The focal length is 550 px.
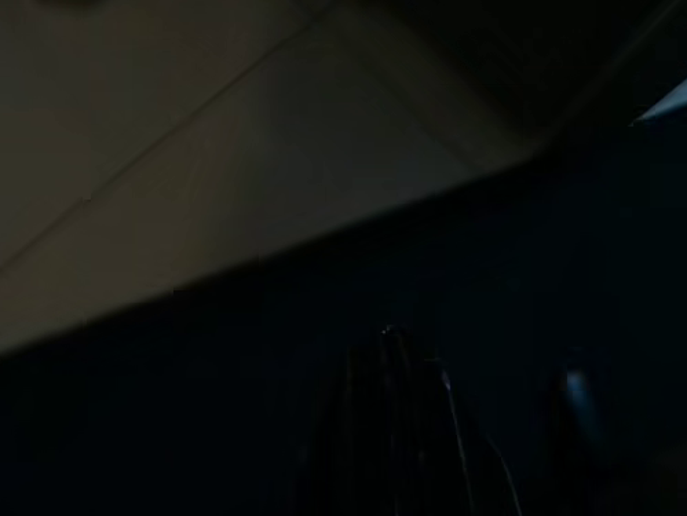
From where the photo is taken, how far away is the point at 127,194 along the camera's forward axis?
76.0 cm

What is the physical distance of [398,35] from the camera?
2.661 feet

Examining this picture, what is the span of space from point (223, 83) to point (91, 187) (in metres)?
0.234

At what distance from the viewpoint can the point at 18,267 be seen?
74.0 centimetres

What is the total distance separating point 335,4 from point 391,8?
0.082m

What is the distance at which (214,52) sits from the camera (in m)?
0.804

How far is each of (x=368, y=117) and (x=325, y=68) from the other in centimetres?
9.6

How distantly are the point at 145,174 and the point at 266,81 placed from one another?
0.699 ft

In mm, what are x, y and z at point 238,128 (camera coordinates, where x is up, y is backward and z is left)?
(179, -779, 145)

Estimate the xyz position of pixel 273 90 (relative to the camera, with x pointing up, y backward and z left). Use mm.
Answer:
(236, -792, 99)

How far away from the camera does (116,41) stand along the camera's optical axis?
81.4 centimetres

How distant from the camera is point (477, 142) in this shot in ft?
2.575

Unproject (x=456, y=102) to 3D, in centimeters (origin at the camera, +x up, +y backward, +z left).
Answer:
(22.0, -79.4, -16.1)

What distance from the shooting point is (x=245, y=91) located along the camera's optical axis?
79.1 cm

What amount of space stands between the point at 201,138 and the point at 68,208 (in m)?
0.205

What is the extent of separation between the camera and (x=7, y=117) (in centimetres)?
79.7

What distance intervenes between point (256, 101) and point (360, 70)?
153 mm

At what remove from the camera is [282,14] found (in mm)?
816
